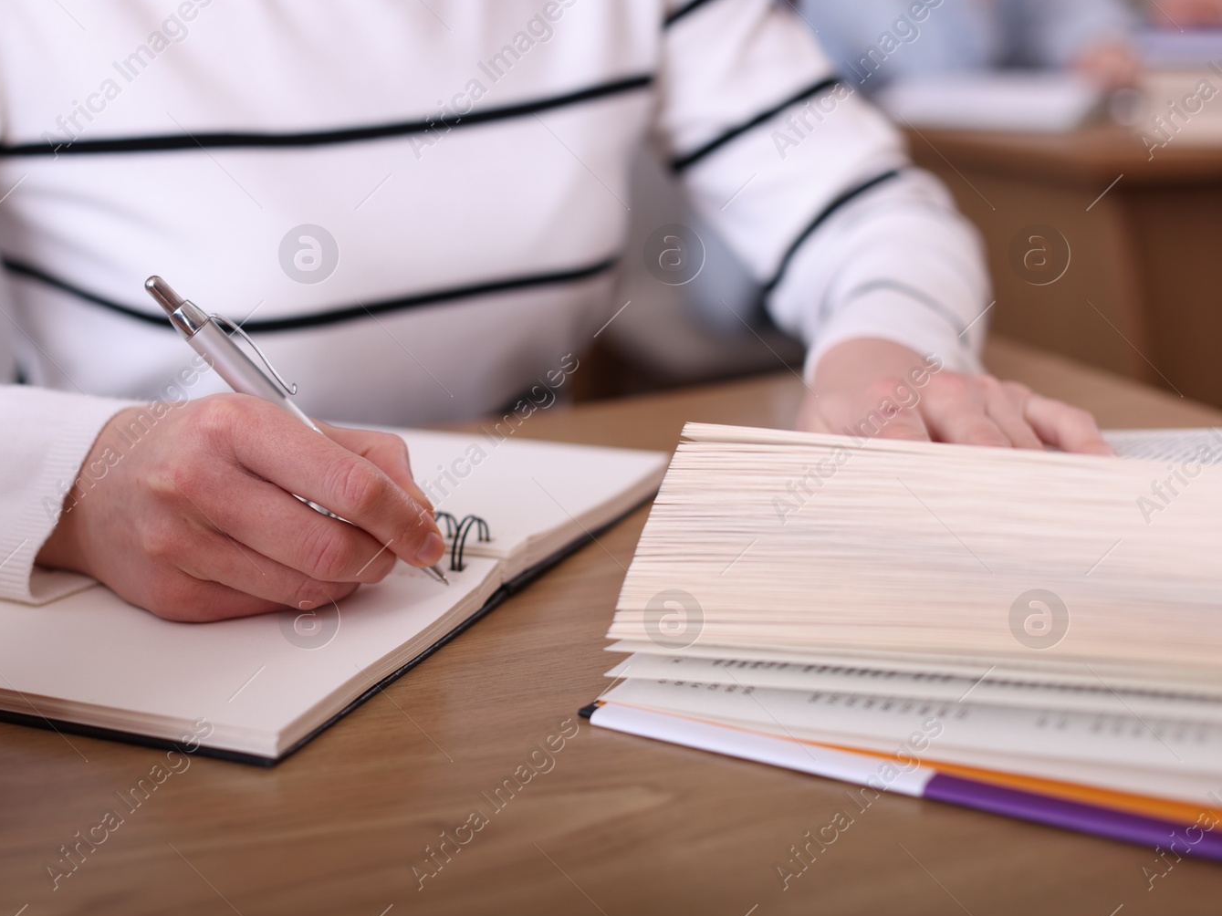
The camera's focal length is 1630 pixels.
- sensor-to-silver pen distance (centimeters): 48.4
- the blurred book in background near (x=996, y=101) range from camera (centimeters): 137.1
